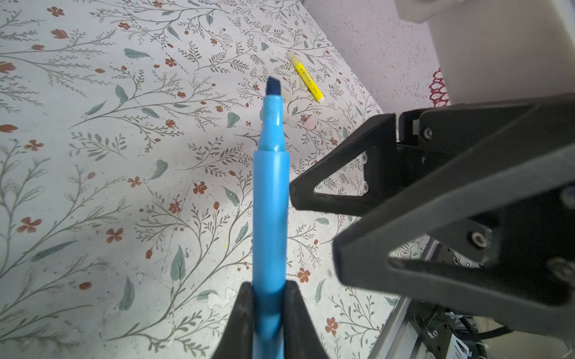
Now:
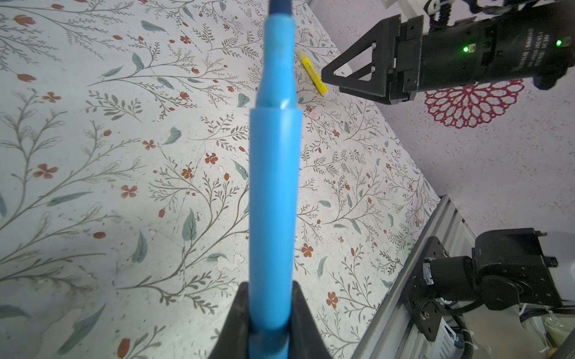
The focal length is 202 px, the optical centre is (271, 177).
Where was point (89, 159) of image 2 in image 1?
[74, 206]
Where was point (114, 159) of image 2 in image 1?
[98, 202]
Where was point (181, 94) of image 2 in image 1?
[168, 122]
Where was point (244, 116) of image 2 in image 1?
[234, 136]
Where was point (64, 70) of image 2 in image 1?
[46, 114]
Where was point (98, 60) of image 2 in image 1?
[80, 98]
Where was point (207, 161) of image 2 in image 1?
[195, 191]
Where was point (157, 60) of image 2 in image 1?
[141, 89]
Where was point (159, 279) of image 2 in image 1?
[148, 325]
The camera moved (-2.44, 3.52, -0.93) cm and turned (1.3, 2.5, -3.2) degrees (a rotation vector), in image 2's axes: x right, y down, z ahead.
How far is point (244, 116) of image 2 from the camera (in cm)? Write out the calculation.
In image 1: (234, 136)
Lens distortion: small
Without the rotation = (234, 136) rotated by (-1.3, -2.5, 3.2) degrees = (227, 138)
Disparity in y = 138 - 116 = 22 px
Pixels from centre = 138 - 177 = -39 px
Depth = (focal length * move down - pixels from centre * move ahead) / disparity = (202 * 3.52 - (-39) * (-0.93)) / 22 = (711.04 - 36.27) / 22 = 674.77 / 22 = 30.7 cm
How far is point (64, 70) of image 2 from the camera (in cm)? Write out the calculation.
In image 1: (46, 114)
Lens distortion: small, but non-square pixels can throw off triangulation
Depth ≈ 21.4 cm
